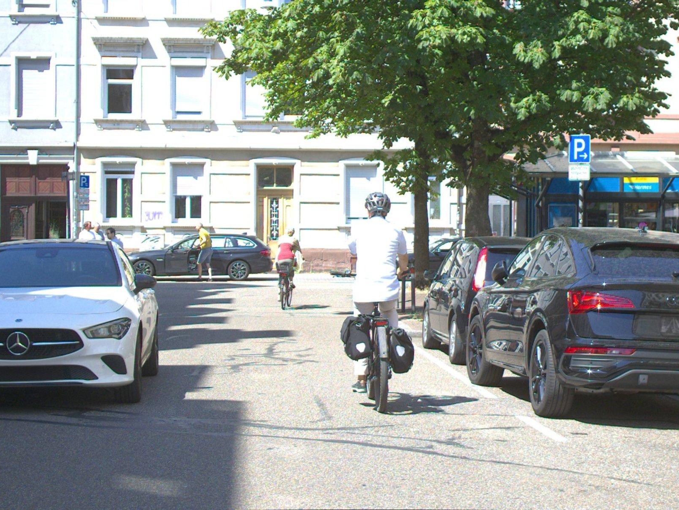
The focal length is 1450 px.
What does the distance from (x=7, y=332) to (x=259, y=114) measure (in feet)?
129

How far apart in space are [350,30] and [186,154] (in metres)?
28.8

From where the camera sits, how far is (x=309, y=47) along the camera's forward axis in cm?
2706

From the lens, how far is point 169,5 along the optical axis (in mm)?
50254

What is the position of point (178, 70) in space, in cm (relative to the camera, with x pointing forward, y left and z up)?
(5033, 555, 633)

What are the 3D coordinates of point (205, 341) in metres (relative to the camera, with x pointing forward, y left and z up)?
(21.00, 1.93, -1.23)

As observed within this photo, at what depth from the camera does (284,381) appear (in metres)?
14.9

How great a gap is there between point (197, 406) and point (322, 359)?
18.4 feet

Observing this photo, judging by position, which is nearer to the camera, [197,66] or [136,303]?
[136,303]

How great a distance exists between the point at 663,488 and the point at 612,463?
38.5 inches

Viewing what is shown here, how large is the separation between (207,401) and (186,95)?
126 ft

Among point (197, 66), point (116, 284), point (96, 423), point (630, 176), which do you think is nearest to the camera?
point (96, 423)

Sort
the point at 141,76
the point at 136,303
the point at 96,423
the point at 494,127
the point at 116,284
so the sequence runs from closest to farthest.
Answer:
the point at 96,423 → the point at 136,303 → the point at 116,284 → the point at 494,127 → the point at 141,76

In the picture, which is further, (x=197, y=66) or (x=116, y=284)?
(x=197, y=66)

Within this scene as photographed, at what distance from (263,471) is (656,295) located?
402 centimetres

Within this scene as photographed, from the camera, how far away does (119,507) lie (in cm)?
788

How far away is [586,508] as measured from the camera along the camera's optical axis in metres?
8.12

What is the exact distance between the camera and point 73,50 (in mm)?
50100

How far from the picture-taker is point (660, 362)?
1151cm

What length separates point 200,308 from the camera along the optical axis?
95.8 feet

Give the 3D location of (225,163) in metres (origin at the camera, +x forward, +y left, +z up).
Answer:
(50.45, 3.95, 3.15)

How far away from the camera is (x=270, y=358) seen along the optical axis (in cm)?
1785

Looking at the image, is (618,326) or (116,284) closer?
(618,326)
